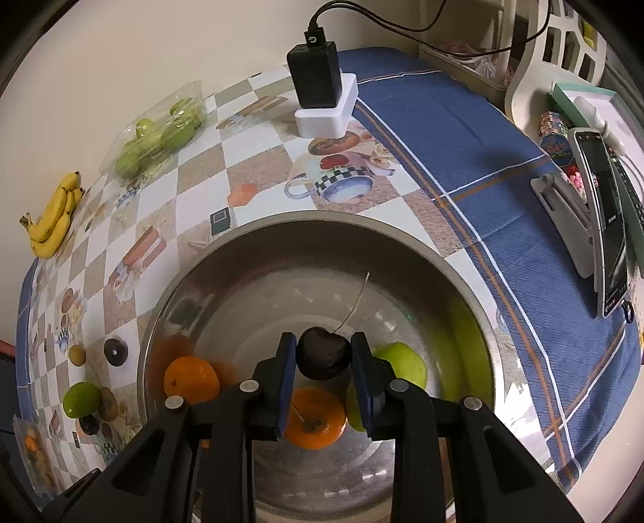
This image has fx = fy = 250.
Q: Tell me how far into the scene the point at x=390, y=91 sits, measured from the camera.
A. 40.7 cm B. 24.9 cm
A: B. 24.9 cm
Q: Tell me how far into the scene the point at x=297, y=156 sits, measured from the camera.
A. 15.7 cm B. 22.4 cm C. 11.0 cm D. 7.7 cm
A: B. 22.4 cm
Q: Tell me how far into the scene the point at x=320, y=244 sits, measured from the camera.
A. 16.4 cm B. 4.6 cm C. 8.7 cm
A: A. 16.4 cm
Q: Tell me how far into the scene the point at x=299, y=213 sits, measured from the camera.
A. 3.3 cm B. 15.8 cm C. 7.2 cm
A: B. 15.8 cm
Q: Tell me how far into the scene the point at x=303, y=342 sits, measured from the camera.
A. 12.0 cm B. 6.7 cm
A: A. 12.0 cm
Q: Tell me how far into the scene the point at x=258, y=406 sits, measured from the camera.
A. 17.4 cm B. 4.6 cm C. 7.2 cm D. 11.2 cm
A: C. 7.2 cm
